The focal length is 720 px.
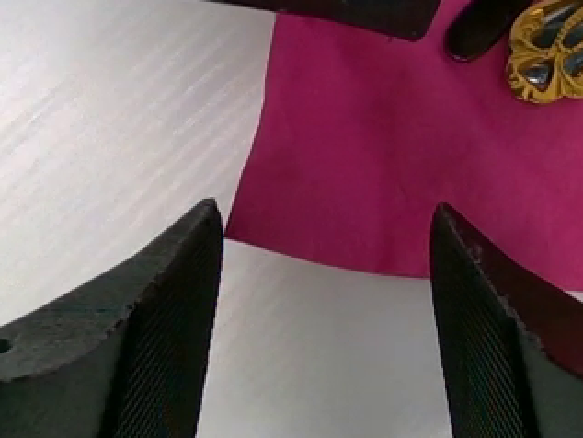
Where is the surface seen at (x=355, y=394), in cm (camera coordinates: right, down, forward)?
(1.6, 4.2, 17.9)

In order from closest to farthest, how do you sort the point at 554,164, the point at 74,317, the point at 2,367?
the point at 2,367 → the point at 74,317 → the point at 554,164

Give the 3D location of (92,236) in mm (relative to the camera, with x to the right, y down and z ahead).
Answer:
(-50, 4, 186)

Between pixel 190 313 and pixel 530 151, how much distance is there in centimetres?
9.4

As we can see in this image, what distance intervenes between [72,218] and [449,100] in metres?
0.099

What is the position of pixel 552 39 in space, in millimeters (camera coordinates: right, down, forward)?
(61, -42, 163)

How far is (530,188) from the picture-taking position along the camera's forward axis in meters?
0.169

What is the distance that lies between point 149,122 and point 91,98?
17mm

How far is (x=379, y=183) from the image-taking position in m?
0.175

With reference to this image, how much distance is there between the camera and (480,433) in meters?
0.102

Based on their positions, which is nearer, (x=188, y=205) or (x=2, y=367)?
(x=2, y=367)

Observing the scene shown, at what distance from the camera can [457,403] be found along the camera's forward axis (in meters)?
0.121

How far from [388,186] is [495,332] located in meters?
0.086

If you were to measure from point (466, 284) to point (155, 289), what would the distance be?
0.047 metres

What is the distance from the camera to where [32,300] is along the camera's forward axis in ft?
0.618

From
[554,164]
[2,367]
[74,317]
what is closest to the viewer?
[2,367]

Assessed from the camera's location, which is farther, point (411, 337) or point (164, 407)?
point (411, 337)

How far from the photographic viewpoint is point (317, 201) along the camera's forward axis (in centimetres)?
17.7

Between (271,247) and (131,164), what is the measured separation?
41mm

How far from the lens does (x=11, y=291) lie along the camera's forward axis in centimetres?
18.9

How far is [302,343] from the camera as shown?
180 millimetres

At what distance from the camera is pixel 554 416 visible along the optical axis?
0.067 m

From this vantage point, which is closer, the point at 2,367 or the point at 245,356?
the point at 2,367
